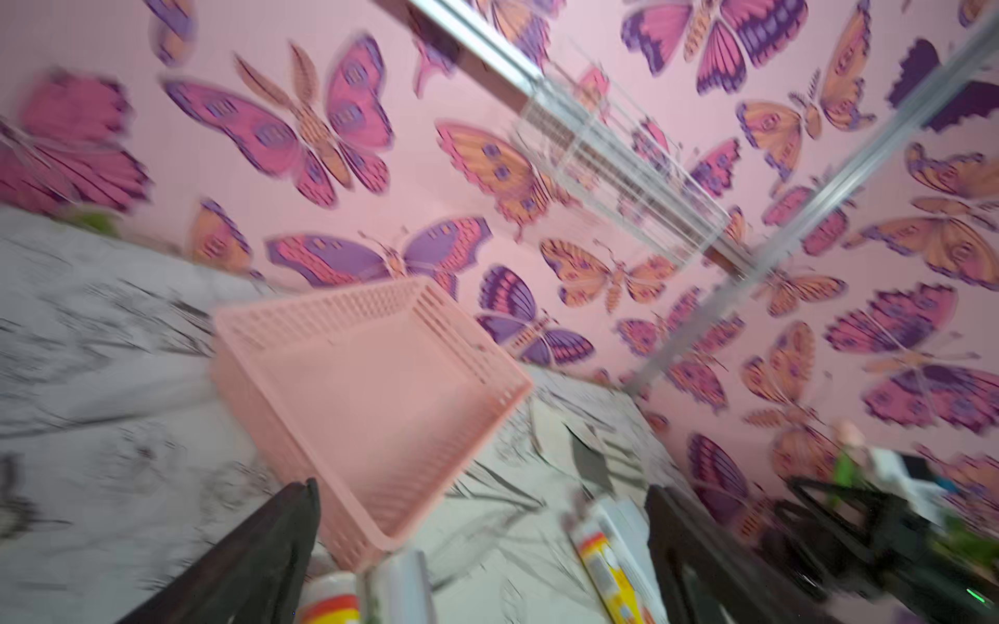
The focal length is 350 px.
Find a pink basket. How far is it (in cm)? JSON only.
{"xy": [369, 386], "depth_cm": 45.6}
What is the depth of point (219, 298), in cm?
43.6
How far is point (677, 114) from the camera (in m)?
0.545
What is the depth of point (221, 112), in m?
0.377
